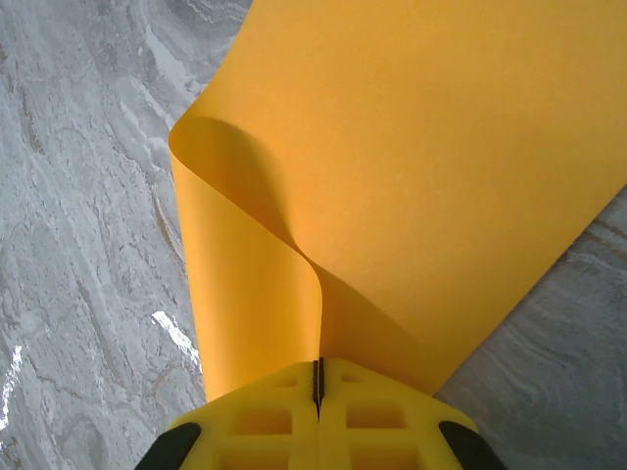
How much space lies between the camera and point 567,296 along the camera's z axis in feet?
0.23

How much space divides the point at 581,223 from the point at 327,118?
2.22 inches

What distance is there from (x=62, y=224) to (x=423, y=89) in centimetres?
15.3

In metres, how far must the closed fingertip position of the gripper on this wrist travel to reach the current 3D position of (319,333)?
0.01

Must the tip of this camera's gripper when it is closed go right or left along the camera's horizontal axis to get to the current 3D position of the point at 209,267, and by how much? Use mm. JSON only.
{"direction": "left", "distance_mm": 30}

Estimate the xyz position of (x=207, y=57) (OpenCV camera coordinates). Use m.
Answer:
(-0.032, -0.052, 0.112)

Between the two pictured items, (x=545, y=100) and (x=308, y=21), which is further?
(x=308, y=21)

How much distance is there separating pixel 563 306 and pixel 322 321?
2.00 inches

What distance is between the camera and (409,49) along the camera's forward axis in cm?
8.0

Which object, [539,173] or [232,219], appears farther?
[232,219]

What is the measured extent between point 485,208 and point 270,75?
6.2cm

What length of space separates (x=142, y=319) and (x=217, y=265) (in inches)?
2.04

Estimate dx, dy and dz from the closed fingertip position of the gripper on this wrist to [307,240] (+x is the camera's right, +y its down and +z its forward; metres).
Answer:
(-0.003, -0.034, 0.002)

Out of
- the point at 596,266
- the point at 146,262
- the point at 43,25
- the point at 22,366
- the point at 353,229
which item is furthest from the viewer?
the point at 22,366

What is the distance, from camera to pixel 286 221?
0.10 m

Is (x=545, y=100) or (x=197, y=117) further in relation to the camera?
(x=197, y=117)

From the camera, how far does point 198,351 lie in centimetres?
11.3

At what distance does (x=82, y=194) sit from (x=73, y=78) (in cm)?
4.5

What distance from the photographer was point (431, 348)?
82 millimetres

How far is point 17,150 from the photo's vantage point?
17.6 centimetres

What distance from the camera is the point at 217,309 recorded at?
0.337 ft

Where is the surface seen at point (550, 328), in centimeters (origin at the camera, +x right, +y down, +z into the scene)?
(4.4, 1.7, 7.1)

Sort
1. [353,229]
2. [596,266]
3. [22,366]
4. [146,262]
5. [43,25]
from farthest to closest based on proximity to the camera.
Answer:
[22,366] → [43,25] → [146,262] → [353,229] → [596,266]

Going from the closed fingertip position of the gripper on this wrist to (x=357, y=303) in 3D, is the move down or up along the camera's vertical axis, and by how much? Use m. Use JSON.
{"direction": "up", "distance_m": 0.020}

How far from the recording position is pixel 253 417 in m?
0.07

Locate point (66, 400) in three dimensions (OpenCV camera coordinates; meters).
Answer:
(-0.108, 0.072, 0.165)

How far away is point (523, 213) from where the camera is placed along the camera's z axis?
0.233 ft
